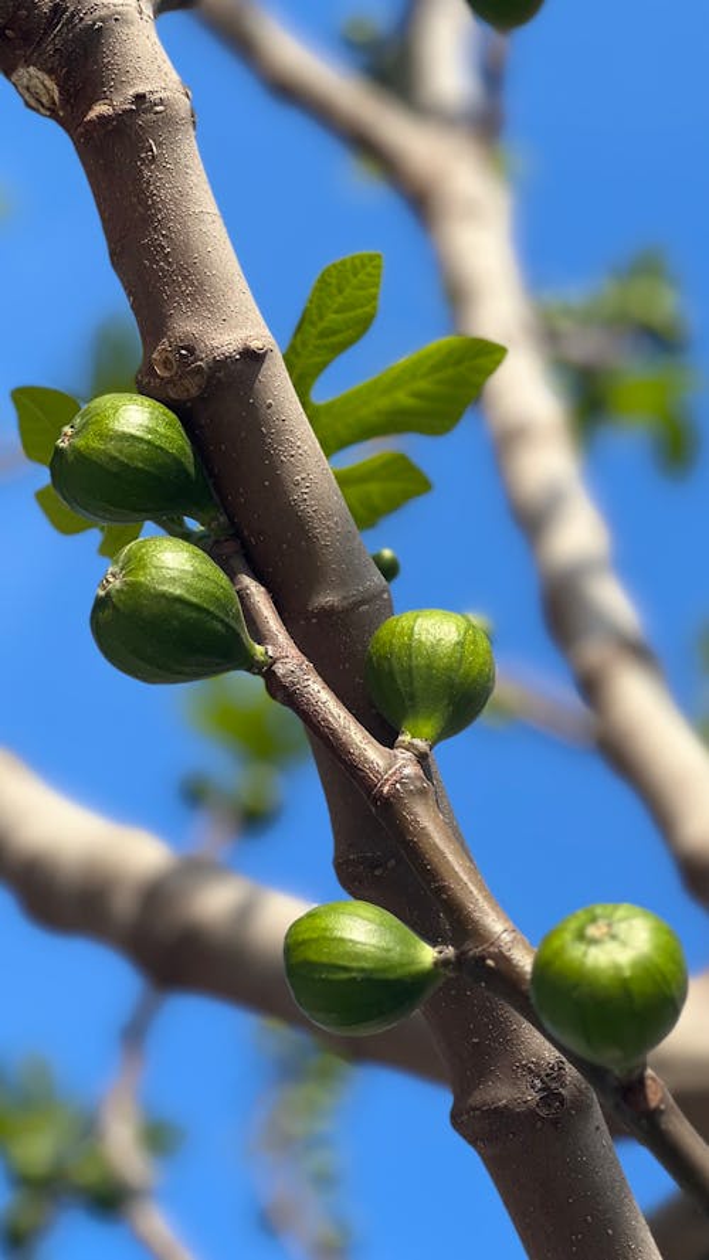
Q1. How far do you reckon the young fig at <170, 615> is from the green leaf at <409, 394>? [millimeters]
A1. Approx. 104 millimeters.

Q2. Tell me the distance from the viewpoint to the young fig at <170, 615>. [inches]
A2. Approx. 15.1 inches.

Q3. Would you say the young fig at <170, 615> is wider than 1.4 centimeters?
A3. Yes.

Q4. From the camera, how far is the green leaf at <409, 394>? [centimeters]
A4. Approx. 46.3 centimeters.

